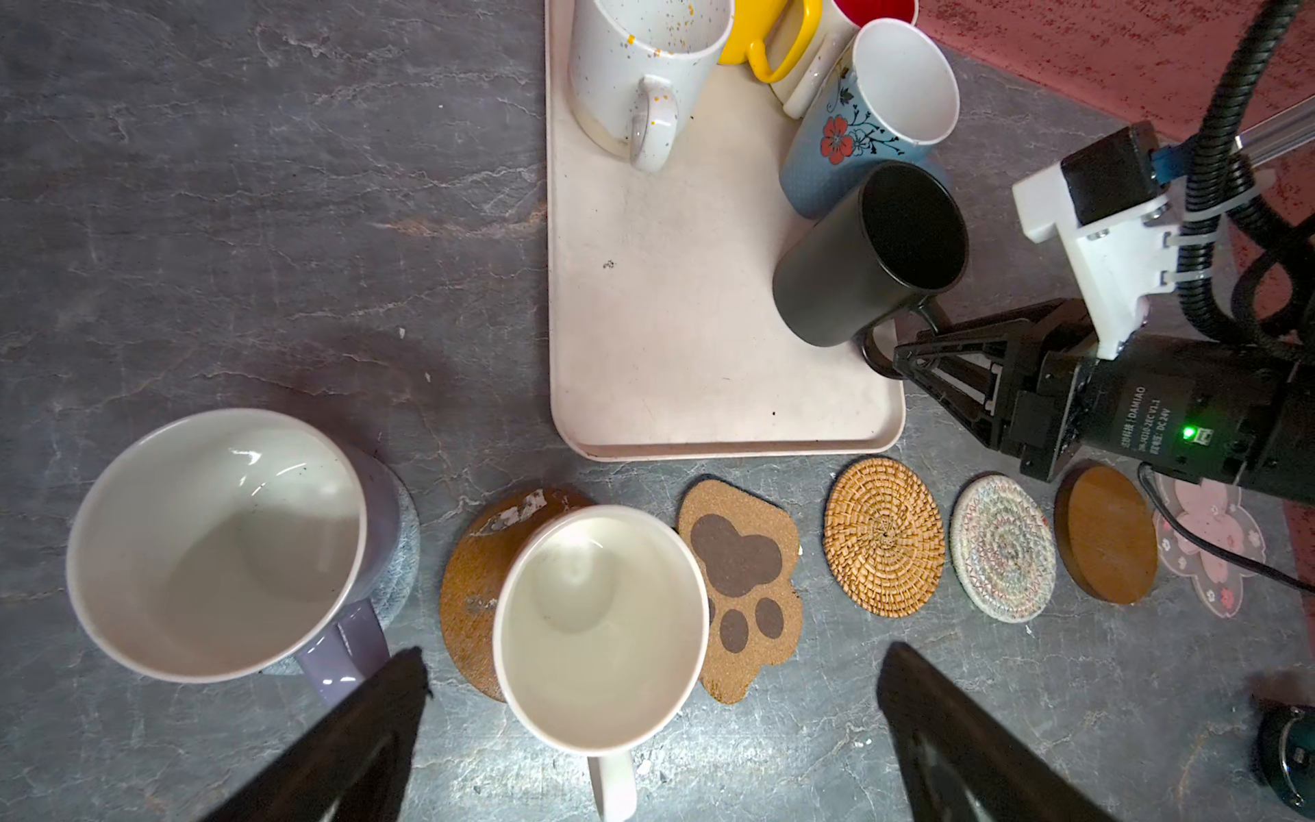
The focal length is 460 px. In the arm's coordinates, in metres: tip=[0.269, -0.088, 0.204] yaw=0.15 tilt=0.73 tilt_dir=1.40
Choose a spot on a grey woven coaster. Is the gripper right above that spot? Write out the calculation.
Grey woven coaster: at (394, 583)
Going straight down, the gripper lands at: (561, 576)
Error right in the image ≈ -0.087 m
Error up in the image ≈ -0.002 m
Image right, in the arm's axes = (cos(yaw), sin(yaw)) = (cos(0.15), sin(0.15)) = (0.989, 0.149)
Image up, in the arm's axes = (-sin(yaw), cos(yaw)) = (-0.149, 0.989)
Move = error right * image right + error up * image up = -0.087 * (0.989, 0.149) + (-0.002) * (-0.149, 0.989) = (-0.086, -0.015) m
Target = tip + move = (0.269, -0.088) + (-0.086, -0.015) = (0.183, -0.103) m
Length of the move = sqrt((-0.086)^2 + (-0.015)^2) = 0.087 m
Lined up (within 0.02 m)? 0.087 >= 0.02, so no
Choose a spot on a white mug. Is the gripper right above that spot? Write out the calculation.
White mug: at (600, 618)
Going straight down, the gripper lands at: (561, 576)
Error right in the image ≈ 0.022 m
Error up in the image ≈ -0.022 m
Image right, in the arm's axes = (cos(yaw), sin(yaw)) = (cos(0.15), sin(0.15)) = (0.989, 0.149)
Image up, in the arm's axes = (-sin(yaw), cos(yaw)) = (-0.149, 0.989)
Move = error right * image right + error up * image up = 0.022 * (0.989, 0.149) + (-0.022) * (-0.149, 0.989) = (0.025, -0.018) m
Target = tip + move = (0.269, -0.088) + (0.025, -0.018) = (0.294, -0.106) m
Length of the move = sqrt(0.025^2 + (-0.018)^2) = 0.031 m
Lined up (within 0.02 m)? 0.031 >= 0.02, so no
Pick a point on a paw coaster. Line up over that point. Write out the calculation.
Paw coaster: at (742, 538)
Going straight down, the gripper lands at: (561, 576)
Error right in the image ≈ 0.119 m
Error up in the image ≈ 0.017 m
Image right, in the arm's axes = (cos(yaw), sin(yaw)) = (cos(0.15), sin(0.15)) = (0.989, 0.149)
Image up, in the arm's axes = (-sin(yaw), cos(yaw)) = (-0.149, 0.989)
Move = error right * image right + error up * image up = 0.119 * (0.989, 0.149) + 0.017 * (-0.149, 0.989) = (0.115, 0.035) m
Target = tip + move = (0.269, -0.088) + (0.115, 0.035) = (0.384, -0.053) m
Length of the move = sqrt(0.115^2 + 0.035^2) = 0.120 m
Already lined up (within 0.02 m)? 0.120 >= 0.02, so no
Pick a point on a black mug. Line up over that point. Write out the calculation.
Black mug: at (901, 252)
Going straight down, the gripper lands at: (561, 576)
Error right in the image ≈ 0.225 m
Error up in the image ≈ 0.200 m
Image right, in the arm's axes = (cos(yaw), sin(yaw)) = (cos(0.15), sin(0.15)) = (0.989, 0.149)
Image up, in the arm's axes = (-sin(yaw), cos(yaw)) = (-0.149, 0.989)
Move = error right * image right + error up * image up = 0.225 * (0.989, 0.149) + 0.200 * (-0.149, 0.989) = (0.193, 0.231) m
Target = tip + move = (0.269, -0.088) + (0.193, 0.231) = (0.462, 0.143) m
Length of the move = sqrt(0.193^2 + 0.231^2) = 0.301 m
Already lined up (within 0.02 m)? 0.301 >= 0.02, so no
